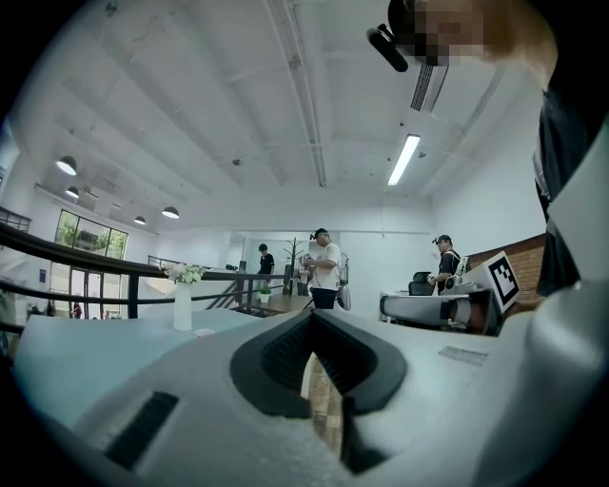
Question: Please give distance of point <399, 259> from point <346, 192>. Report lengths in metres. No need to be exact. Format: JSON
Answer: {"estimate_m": 2.1}

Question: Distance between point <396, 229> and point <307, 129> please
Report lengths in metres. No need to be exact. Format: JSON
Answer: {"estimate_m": 2.9}

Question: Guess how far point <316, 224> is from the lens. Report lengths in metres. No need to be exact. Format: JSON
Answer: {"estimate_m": 3.5}

